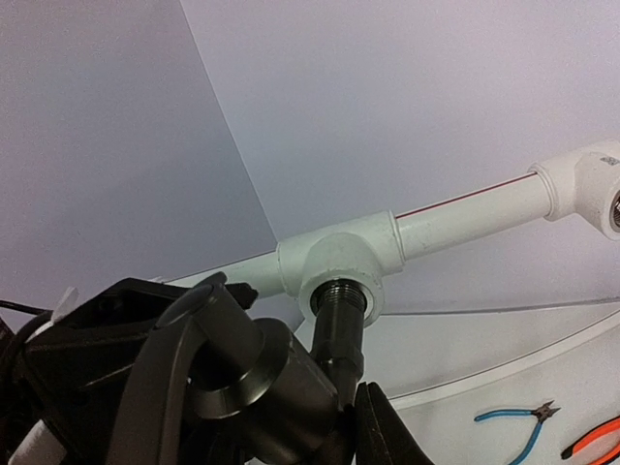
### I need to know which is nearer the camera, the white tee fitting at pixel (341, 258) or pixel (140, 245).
white tee fitting at pixel (341, 258)

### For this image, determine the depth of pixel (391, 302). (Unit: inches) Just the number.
28.9

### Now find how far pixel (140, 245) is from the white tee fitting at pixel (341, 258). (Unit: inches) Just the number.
18.9

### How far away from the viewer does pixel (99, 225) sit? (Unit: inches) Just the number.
18.3

